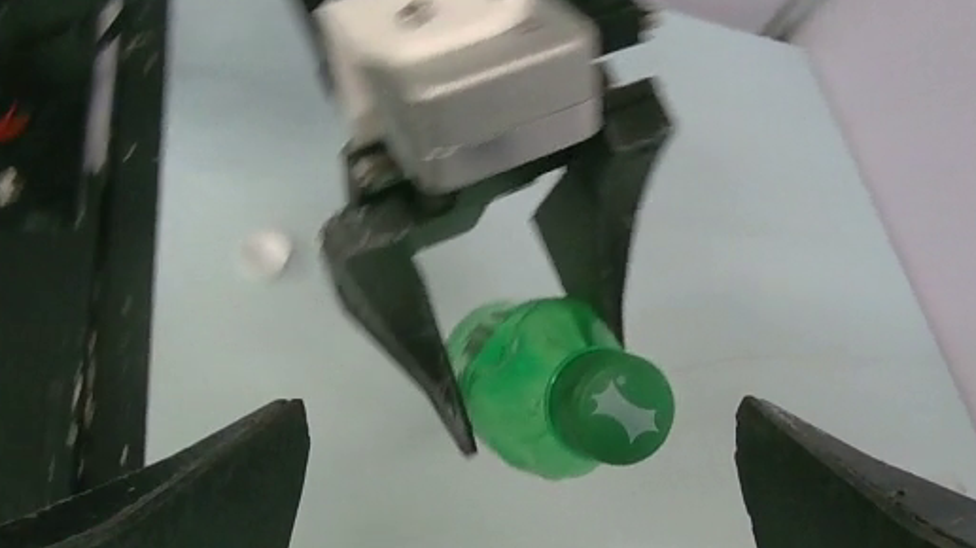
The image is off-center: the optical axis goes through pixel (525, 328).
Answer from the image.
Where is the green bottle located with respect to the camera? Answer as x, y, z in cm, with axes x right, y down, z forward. (1.0, 1.9, 20.0)
